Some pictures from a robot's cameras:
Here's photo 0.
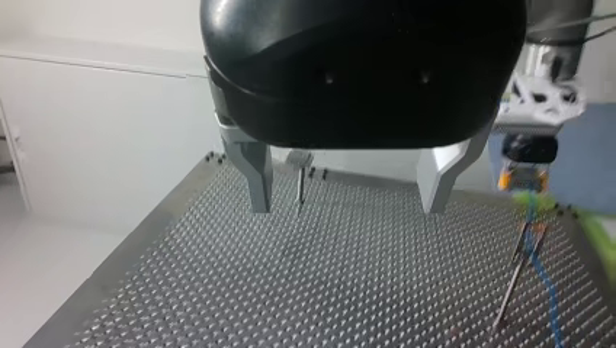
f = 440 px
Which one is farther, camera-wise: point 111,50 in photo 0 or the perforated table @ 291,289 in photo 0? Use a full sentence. Of point 111,50 in photo 0 and the perforated table @ 291,289 in photo 0, the one with the larger depth is point 111,50 in photo 0.
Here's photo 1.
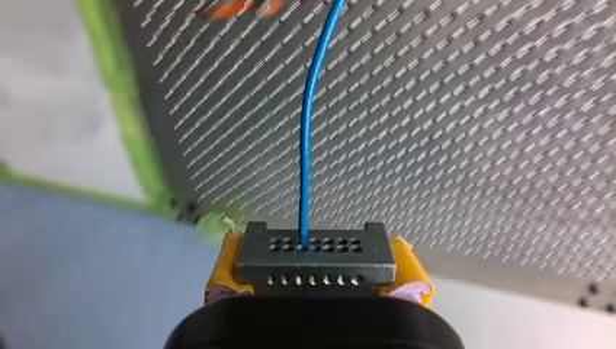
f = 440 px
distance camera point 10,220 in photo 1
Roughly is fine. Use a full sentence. From where the picture was taken, point 10,220 in photo 1 is about 77 cm away.
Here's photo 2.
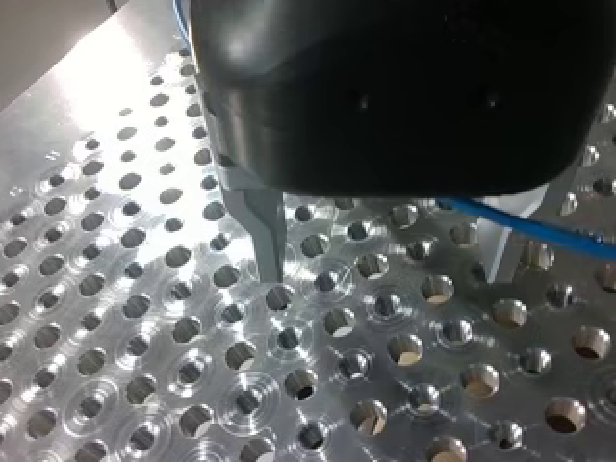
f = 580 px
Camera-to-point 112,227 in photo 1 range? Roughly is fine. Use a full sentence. Point 112,227 in photo 1 lies at roughly 72 cm from the camera.
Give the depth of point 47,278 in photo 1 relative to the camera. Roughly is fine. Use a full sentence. Point 47,278 in photo 1 appears at a camera distance of 86 cm.
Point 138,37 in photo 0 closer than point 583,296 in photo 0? Nope.
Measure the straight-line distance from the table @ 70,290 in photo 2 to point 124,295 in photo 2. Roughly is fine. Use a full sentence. The straight-line distance between the table @ 70,290 in photo 2 and point 124,295 in photo 2 is 2 cm.
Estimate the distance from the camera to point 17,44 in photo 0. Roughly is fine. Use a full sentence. By my estimate, point 17,44 in photo 0 is 161 cm from the camera.
